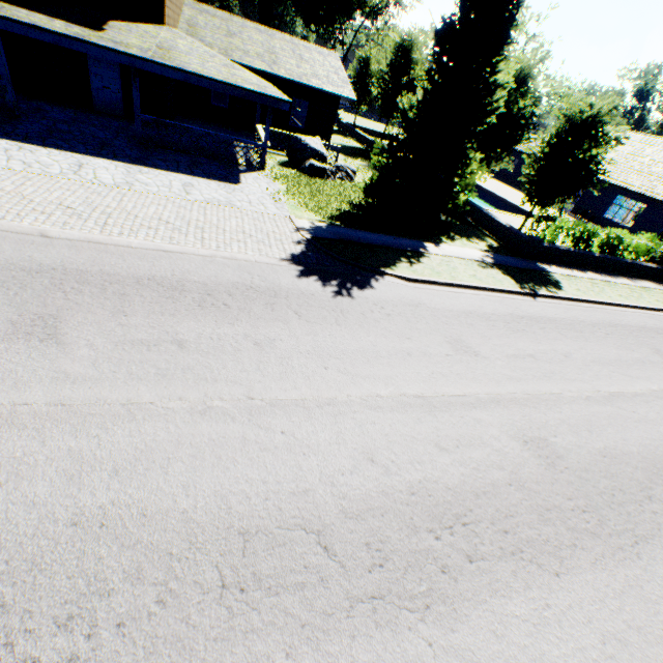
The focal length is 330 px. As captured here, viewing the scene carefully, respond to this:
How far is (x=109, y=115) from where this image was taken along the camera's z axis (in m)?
15.9

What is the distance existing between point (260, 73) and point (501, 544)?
2560cm

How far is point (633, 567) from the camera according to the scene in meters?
4.47

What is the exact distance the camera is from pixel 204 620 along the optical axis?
2.96 metres

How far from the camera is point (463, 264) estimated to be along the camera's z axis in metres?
12.0

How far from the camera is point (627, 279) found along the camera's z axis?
1695 cm

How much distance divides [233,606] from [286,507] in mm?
1024

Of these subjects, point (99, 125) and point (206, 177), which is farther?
point (99, 125)

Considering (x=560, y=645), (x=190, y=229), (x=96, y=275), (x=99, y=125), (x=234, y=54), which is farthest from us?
(x=234, y=54)

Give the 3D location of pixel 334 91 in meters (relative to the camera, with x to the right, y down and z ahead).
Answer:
(0.16, -15.06, 20.81)

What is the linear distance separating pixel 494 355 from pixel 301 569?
6.31m

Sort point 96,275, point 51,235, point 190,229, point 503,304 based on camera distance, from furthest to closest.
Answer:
point 503,304
point 190,229
point 51,235
point 96,275

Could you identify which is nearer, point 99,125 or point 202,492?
point 202,492

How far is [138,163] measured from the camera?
464 inches

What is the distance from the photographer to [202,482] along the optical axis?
3863 mm

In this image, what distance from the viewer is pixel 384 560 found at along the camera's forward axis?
3721 millimetres

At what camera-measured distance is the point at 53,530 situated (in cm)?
316

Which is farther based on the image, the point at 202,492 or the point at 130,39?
the point at 130,39

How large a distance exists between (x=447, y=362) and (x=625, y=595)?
4135 millimetres

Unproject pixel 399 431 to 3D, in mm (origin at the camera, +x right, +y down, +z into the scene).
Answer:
(1071, 1578, 5234)

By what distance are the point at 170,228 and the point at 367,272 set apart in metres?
5.32

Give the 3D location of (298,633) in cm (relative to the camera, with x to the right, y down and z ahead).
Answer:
(-30, 278, 305)

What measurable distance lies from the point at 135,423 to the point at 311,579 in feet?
9.16
